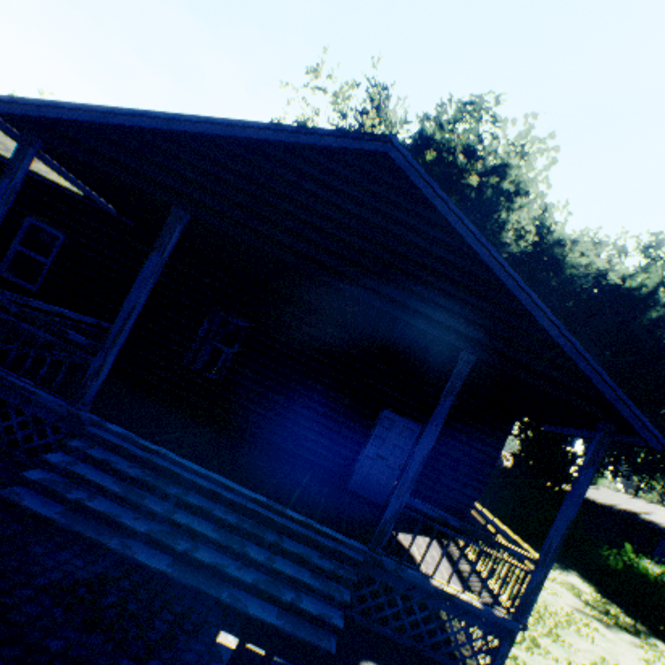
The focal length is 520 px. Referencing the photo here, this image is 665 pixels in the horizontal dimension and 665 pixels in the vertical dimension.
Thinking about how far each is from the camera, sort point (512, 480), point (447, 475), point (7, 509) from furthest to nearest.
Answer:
point (512, 480)
point (447, 475)
point (7, 509)

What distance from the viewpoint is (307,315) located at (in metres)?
13.2

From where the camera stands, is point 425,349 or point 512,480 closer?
point 425,349

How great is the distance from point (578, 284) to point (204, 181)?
3618 centimetres

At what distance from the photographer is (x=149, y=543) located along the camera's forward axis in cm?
719

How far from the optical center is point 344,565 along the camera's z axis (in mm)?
7347

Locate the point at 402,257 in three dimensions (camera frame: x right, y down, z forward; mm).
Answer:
(1129, -1154, 8168)

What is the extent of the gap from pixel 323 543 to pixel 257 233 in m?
4.79

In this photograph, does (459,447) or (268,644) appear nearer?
(268,644)

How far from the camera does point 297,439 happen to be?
1279 centimetres

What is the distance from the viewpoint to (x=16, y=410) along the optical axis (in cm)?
1045

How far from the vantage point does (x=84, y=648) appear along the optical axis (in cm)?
457

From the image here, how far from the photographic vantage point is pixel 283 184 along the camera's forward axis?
841 cm

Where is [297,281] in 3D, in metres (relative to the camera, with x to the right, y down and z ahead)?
(-0.58, -0.88, 9.47)

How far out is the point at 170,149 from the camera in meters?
8.57

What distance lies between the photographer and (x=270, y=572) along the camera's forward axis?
772 cm

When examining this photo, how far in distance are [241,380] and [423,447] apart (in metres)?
6.46

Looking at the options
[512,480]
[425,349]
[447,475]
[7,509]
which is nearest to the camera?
[7,509]

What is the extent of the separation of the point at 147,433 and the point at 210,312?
16.0ft

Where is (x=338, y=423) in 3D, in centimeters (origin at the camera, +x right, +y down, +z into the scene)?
(18, 230, 1280)

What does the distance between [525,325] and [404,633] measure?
515cm

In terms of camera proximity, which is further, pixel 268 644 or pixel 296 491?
pixel 296 491

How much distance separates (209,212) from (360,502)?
22.9ft
